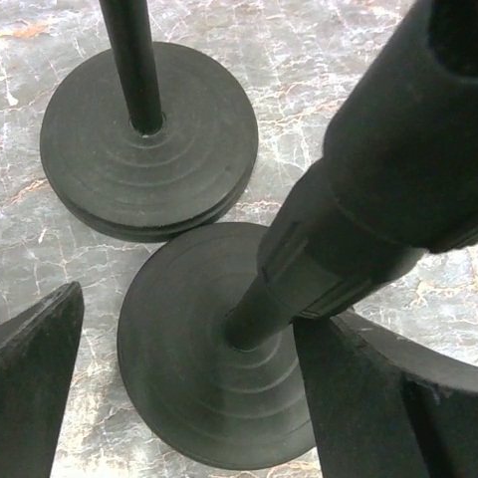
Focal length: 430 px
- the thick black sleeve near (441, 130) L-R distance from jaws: Right by 27 mm
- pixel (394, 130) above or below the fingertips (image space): Above
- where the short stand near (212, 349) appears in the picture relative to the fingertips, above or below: Below
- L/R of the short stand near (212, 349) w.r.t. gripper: Right
